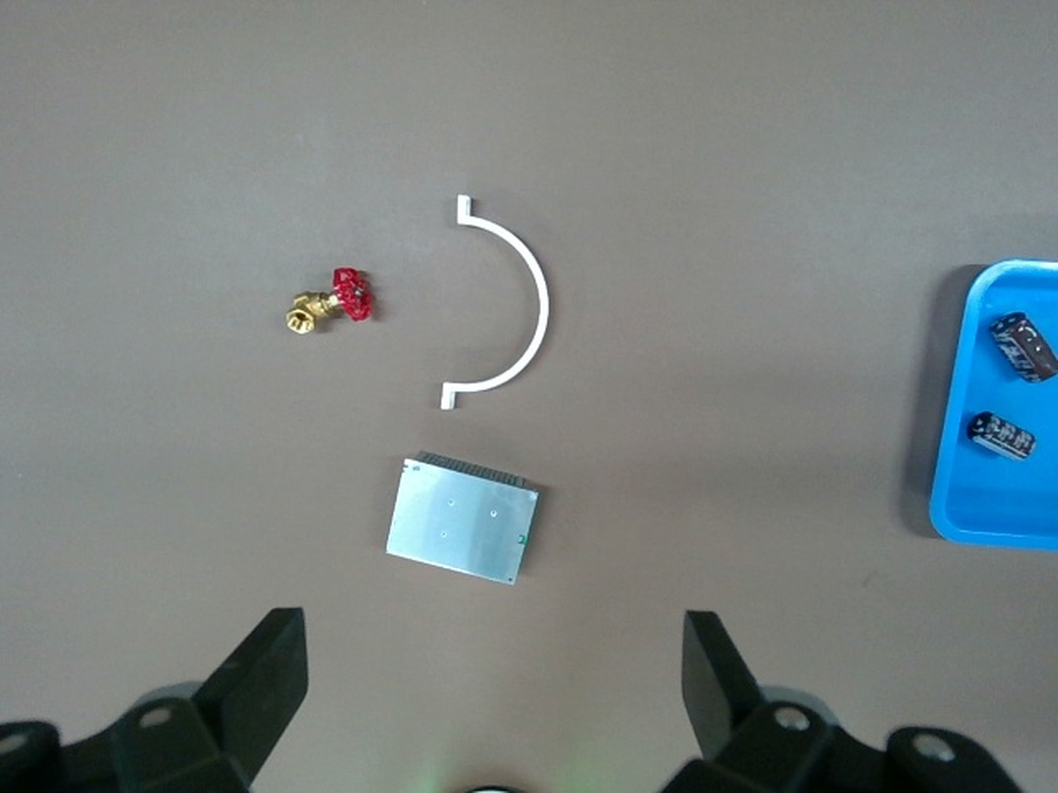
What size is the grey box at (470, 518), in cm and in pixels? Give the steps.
Actual span ≈ 12.8 cm
Edges: (398, 500), (527, 533)
Apparent span = √((527 - 398)² + (533 - 500)²) = 133 px
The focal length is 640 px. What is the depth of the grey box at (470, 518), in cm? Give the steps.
Distance from the camera = focal length × actual span / apparent span = 640 × 12.8 / 133 = 61.6 cm
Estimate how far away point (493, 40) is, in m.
0.572
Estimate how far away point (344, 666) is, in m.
0.690
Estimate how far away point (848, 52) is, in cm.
56.0
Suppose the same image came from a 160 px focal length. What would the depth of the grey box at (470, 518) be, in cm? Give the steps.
Distance from the camera = focal length × actual span / apparent span = 160 × 12.8 / 133 = 15.4 cm
